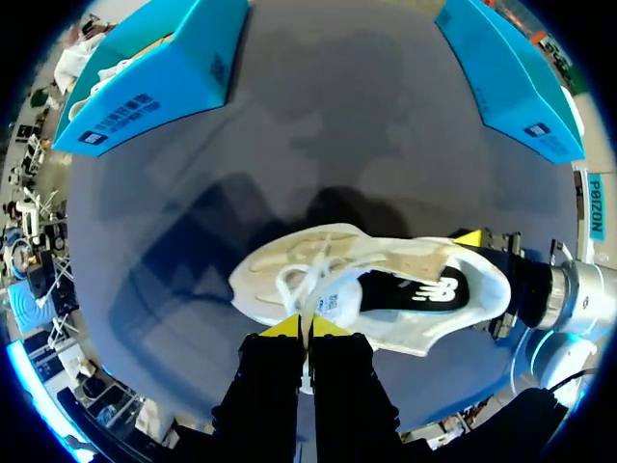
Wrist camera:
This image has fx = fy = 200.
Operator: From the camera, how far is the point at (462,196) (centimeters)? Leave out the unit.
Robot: 21.9
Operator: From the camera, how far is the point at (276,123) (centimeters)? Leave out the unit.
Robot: 22.3
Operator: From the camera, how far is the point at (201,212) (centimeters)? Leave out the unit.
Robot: 23.8
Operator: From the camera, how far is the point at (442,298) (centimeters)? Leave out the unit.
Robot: 18.8
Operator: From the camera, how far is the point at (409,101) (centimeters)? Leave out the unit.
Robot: 21.0
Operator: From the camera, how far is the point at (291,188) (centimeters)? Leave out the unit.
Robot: 23.0
